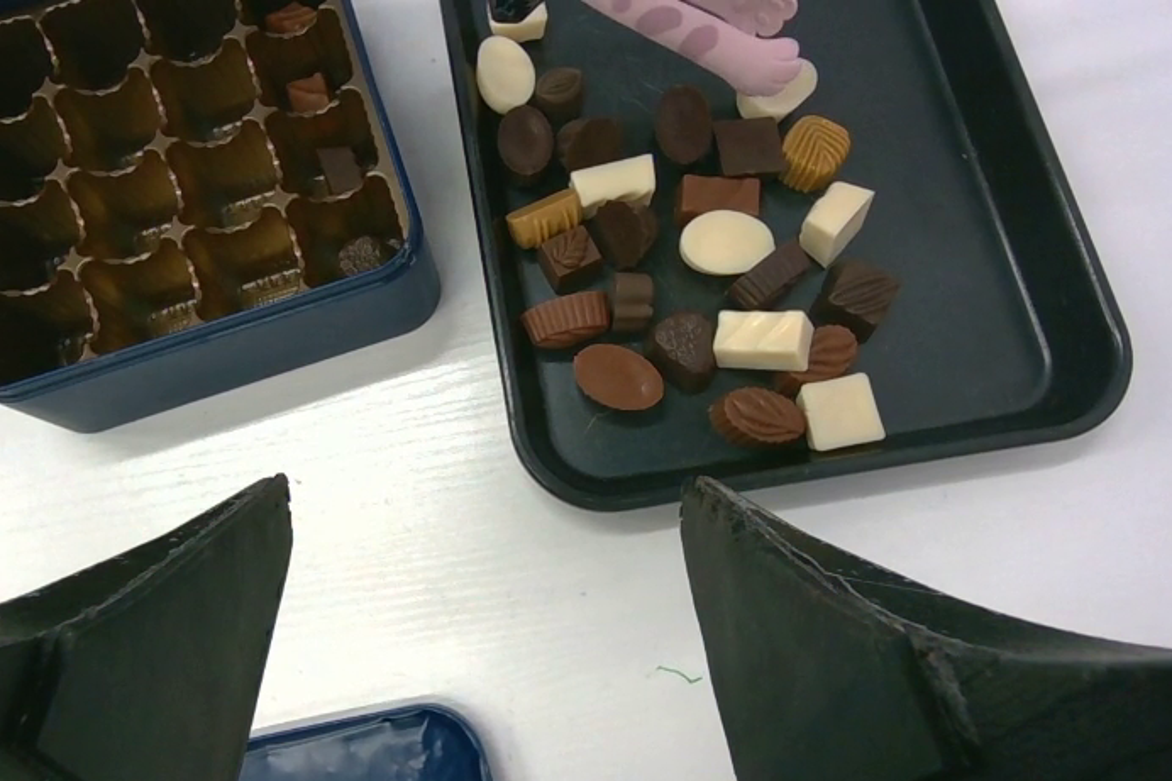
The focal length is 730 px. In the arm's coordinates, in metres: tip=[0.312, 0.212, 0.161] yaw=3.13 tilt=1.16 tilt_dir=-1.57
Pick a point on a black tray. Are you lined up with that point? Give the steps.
Black tray: pixel (995, 360)
Spot straight below the gripper: (502, 552)
Error right in the picture ≈ 0.207 m
Error up in the picture ≈ 0.076 m
Picture right, in the arm's axes = (cos(yaw), sin(yaw)) = (cos(3.13), sin(3.13)) = (-1.000, 0.012)
Picture up, in the arm's axes = (-sin(yaw), cos(yaw)) = (-0.012, -1.000)
Move = error right × picture right + error up × picture up = 0.207 × (-1.000, 0.012) + 0.076 × (-0.012, -1.000) = (-0.208, -0.074) m
New position = tip + move = (0.312, 0.212) + (-0.208, -0.074) = (0.104, 0.138) m
Distance to move = √((-0.208)² + (-0.074)²) = 0.221 m
Lined up (within 0.02 m)? 0.221 ≥ 0.02, so no
